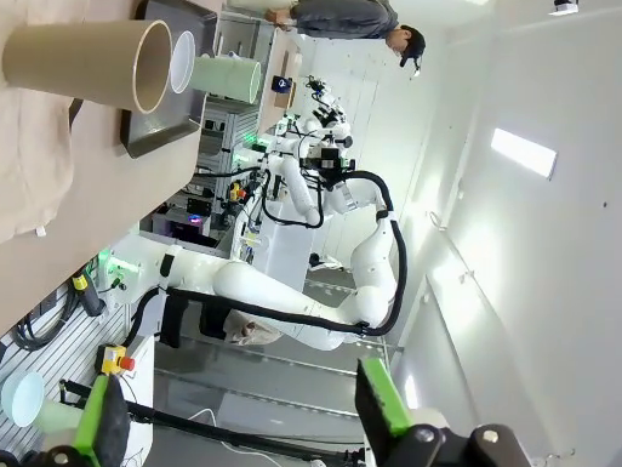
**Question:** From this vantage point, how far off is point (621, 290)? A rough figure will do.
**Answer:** The distance from the camera to point (621, 290) comes out to 1.7 m.

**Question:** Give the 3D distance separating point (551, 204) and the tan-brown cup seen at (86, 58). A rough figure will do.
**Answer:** The 3D distance between point (551, 204) and the tan-brown cup seen at (86, 58) comes to 2.7 m.

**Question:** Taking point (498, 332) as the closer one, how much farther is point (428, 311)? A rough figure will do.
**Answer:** Seen from the camera, point (428, 311) lies further off than point (498, 332) by about 1.3 m.

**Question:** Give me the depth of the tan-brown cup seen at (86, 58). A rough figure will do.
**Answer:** The camera sees the tan-brown cup seen at (86, 58) at a depth of 0.3 m.

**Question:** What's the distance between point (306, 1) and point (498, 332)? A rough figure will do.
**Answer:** A straight line from point (306, 1) to point (498, 332) would be 2.5 m long.

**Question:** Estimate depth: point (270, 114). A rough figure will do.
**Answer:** The scene depth at point (270, 114) is 2.6 m.

